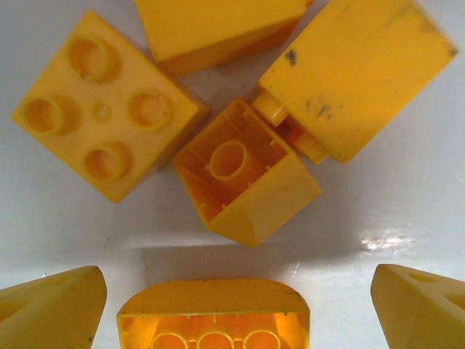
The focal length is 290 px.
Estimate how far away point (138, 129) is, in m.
0.066
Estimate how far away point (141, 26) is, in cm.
9.7
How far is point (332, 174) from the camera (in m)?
0.107
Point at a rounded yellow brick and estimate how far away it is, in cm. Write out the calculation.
Location: (214, 313)
Endpoints: (118, 313), (309, 313)
Size in pixels = 309 - 118 = 191 px
Actual size ≈ 6.5 cm
Distance from the camera = focal length · actual size / size in pixels = 290 · 6.5 / 191 = 9.9 cm
